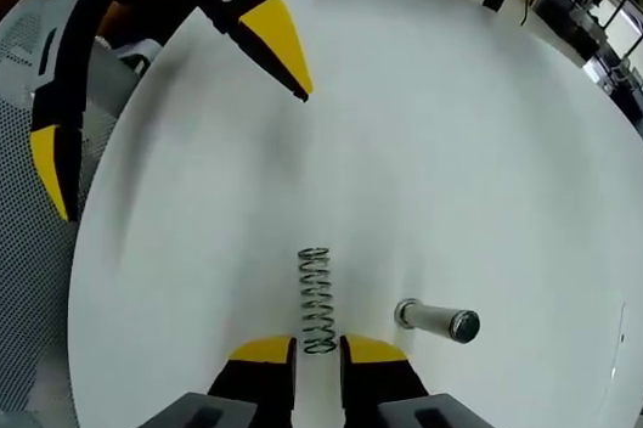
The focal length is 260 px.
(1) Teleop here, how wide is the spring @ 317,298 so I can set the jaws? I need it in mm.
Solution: 15 millimeters
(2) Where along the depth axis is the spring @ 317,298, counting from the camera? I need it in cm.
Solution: 12.7 centimeters
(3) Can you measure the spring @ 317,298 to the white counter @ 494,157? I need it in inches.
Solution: 6.3 inches
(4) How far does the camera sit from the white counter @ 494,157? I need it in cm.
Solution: 15.0 centimeters
